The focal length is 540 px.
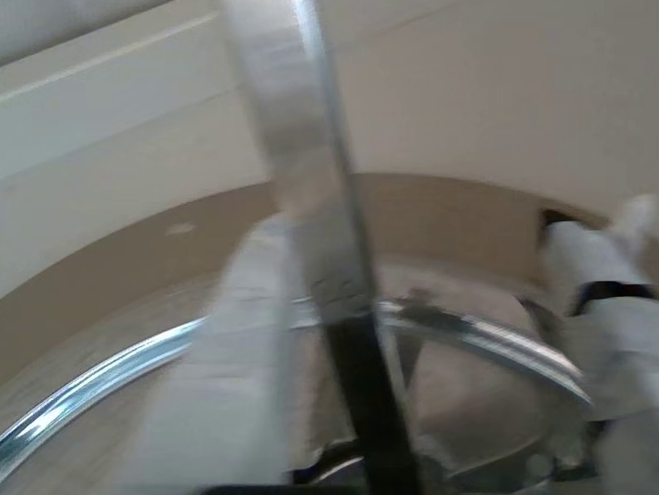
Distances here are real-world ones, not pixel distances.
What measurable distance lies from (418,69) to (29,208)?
0.471 feet

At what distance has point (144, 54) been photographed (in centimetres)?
18.8

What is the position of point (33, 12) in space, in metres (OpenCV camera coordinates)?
(-0.100, -0.080, 0.191)

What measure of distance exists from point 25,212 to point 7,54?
0.187ft

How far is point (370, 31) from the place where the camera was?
0.196 meters

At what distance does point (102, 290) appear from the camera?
171 mm

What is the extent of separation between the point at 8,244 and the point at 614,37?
0.215 m

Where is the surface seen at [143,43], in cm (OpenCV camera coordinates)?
(-6.2, -6.9, 18.7)

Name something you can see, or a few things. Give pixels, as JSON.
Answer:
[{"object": "ladle handle", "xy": [291, 131]}]

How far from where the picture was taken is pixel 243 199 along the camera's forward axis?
176 mm

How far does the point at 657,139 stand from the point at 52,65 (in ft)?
0.646

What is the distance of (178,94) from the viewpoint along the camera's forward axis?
0.655 ft

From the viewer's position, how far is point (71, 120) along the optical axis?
0.198 m

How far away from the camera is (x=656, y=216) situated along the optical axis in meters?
0.139

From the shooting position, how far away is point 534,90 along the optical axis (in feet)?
0.549
